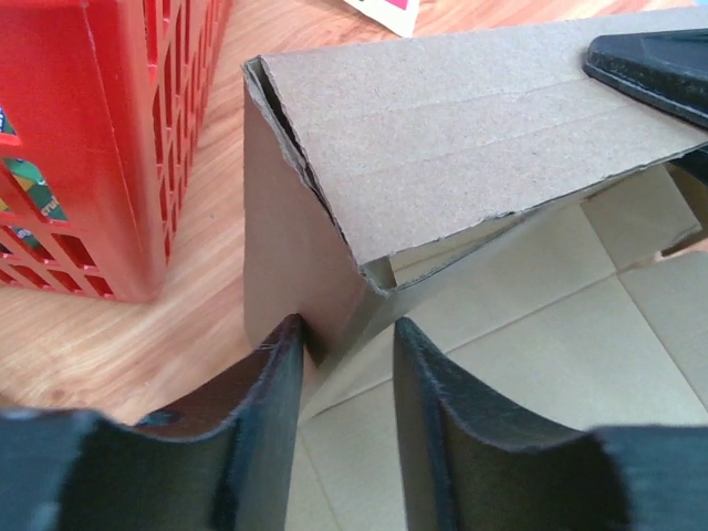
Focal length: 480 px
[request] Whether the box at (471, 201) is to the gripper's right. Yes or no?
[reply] yes
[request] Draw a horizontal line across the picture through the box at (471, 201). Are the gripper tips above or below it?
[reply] below
